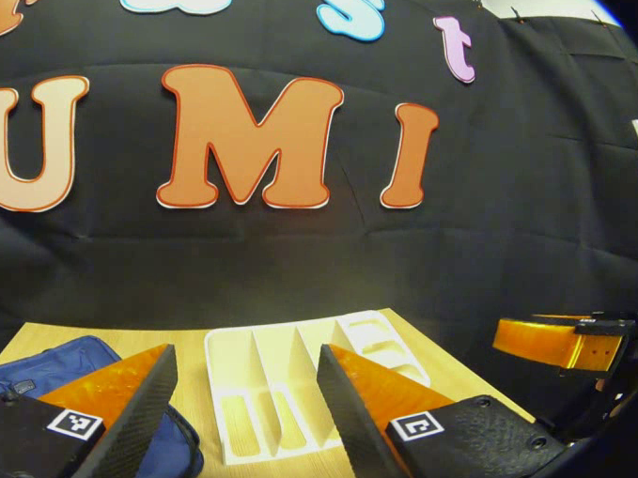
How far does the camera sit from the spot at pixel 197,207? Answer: About 57.1 cm.
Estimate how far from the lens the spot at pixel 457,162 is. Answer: About 76.6 cm.
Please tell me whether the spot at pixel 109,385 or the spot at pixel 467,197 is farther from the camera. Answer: The spot at pixel 467,197.
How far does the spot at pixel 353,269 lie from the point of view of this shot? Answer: About 80.8 cm.
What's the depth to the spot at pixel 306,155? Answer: About 62.3 cm.
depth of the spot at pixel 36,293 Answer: About 47.3 cm.
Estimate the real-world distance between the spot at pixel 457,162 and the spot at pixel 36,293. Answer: About 117.4 cm.
